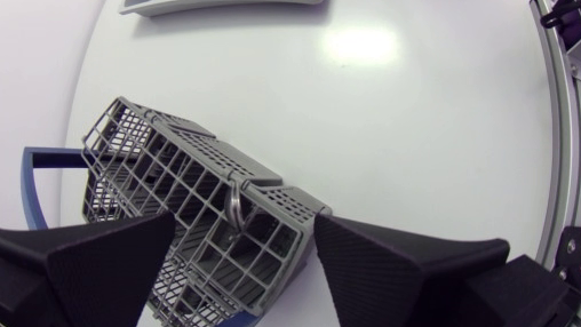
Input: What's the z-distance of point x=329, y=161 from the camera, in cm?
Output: It's roughly 26.2 cm from the lens.
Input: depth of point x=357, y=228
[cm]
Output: Point x=357, y=228 sits about 7.4 cm away.
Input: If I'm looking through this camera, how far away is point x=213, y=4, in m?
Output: 0.304 m or so.
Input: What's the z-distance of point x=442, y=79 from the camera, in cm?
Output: 22.8 cm.
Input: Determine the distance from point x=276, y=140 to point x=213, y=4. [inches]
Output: 8.6 in
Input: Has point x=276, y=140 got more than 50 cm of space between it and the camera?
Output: No
